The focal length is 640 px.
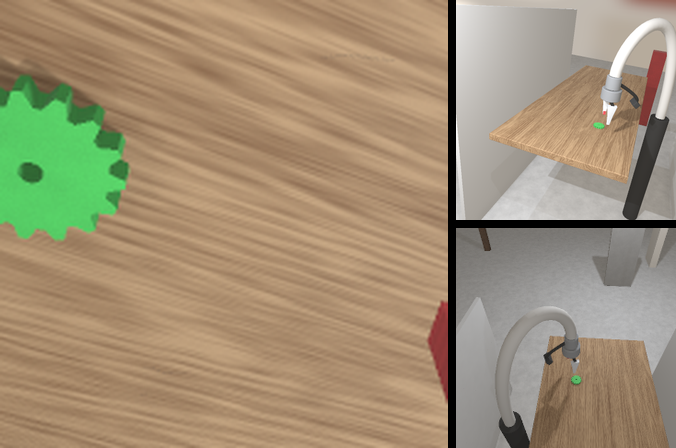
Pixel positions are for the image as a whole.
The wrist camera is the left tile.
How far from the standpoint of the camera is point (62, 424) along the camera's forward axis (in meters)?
0.268

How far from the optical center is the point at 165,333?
0.225m

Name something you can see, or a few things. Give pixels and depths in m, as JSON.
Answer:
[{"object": "gear", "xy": [40, 136], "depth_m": 0.158}]

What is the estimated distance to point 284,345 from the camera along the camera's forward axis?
0.229 metres

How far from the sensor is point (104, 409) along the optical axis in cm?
26.0

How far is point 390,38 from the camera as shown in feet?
0.481
